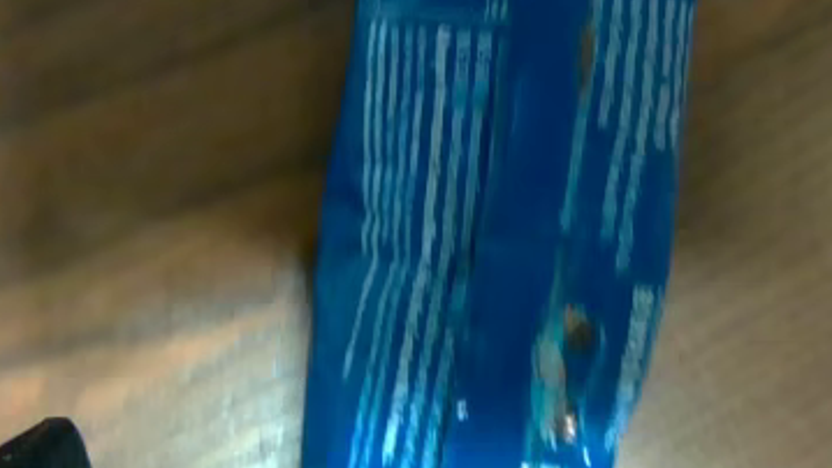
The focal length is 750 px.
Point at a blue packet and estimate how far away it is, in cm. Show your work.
Location: (494, 244)
Opposite edges: (327, 183), (673, 218)
Apparent size = sqrt((673 - 327)^2 + (218 - 183)^2) = 348 px
Physical size ≈ 5.5 cm
Depth = focal length * physical size / apparent size = 750 * 5.5 / 348 = 11.9 cm
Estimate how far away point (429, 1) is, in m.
0.111
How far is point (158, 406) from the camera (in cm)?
13.7
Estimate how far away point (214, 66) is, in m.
0.134
